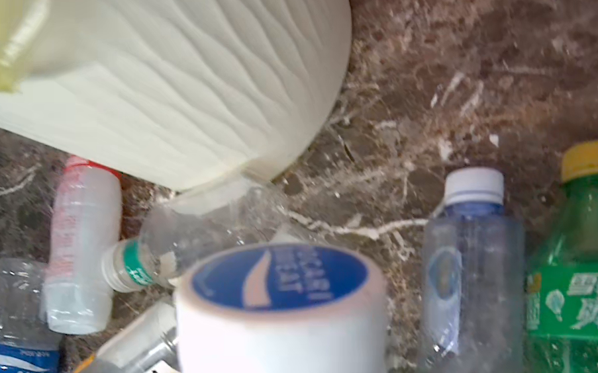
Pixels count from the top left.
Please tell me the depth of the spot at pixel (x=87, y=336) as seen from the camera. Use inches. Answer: 15.9 inches.
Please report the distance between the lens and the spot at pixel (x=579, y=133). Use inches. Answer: 11.0 inches.
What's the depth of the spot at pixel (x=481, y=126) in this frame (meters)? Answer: 0.307 meters.
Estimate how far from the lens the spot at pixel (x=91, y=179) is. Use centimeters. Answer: 39.3 centimeters.
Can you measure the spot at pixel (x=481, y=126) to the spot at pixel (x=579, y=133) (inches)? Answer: 2.2 inches.
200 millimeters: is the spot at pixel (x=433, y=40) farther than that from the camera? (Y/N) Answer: Y.
